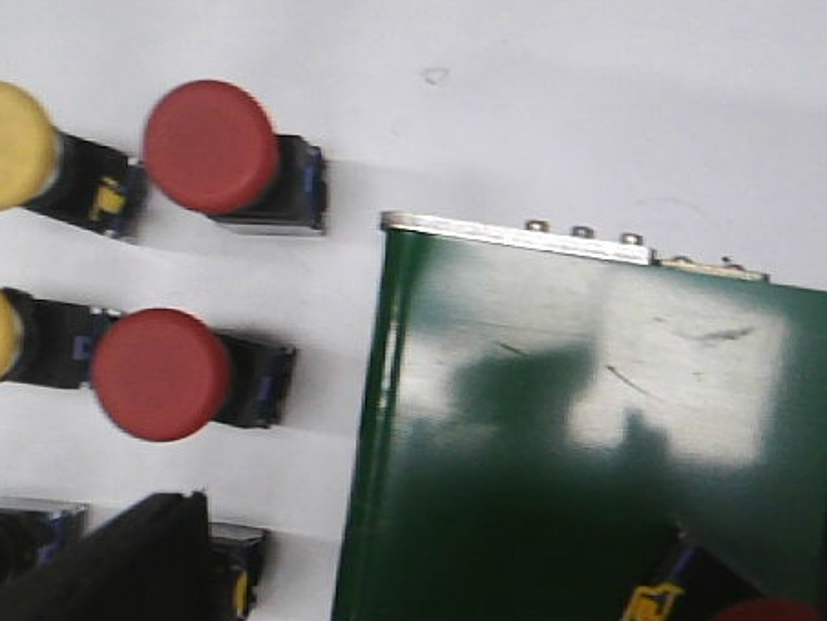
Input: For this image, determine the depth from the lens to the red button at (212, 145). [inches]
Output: 10.0 in
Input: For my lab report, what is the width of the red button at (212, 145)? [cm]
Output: 3.7 cm
